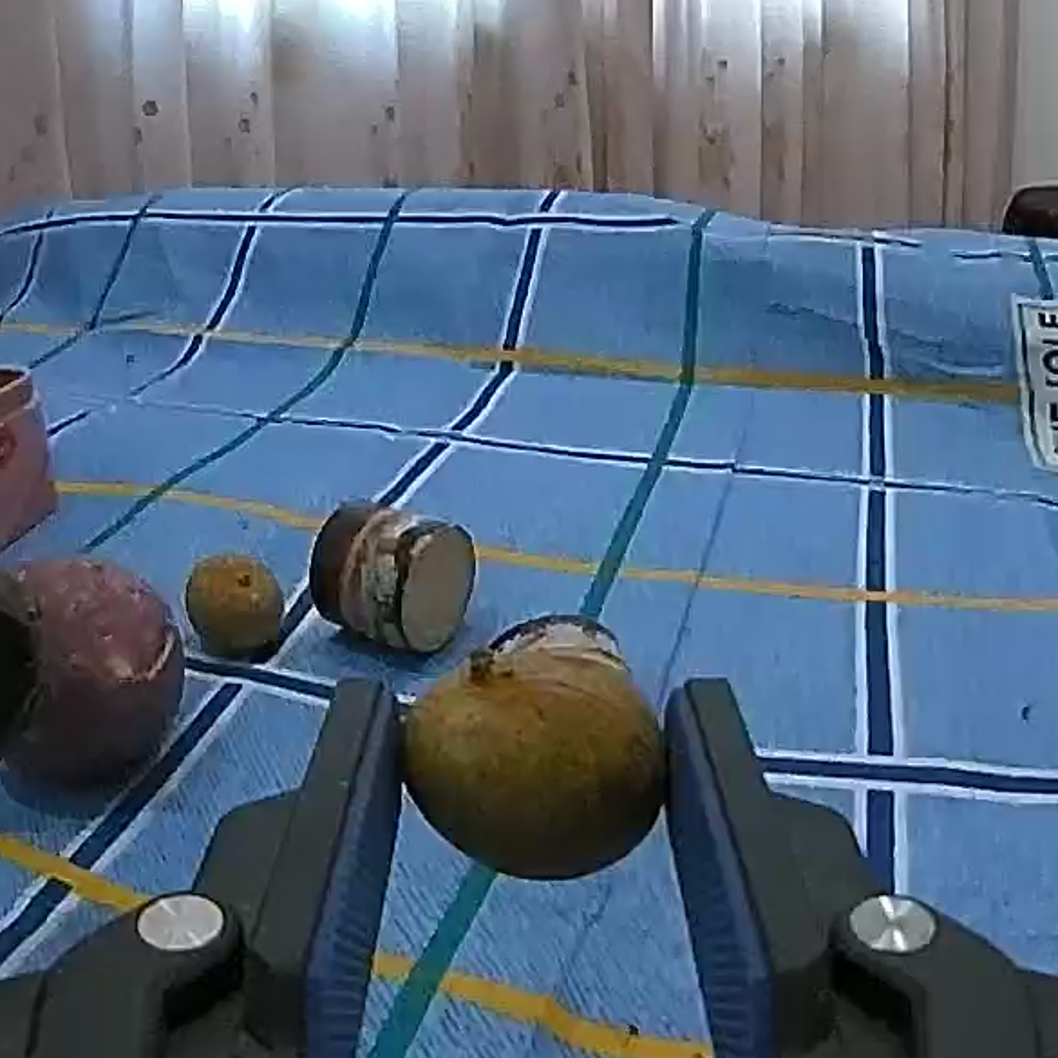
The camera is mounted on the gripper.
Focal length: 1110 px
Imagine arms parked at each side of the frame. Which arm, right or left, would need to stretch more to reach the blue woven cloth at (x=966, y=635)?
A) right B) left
B)
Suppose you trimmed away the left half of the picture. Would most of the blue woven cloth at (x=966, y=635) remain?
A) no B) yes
B)
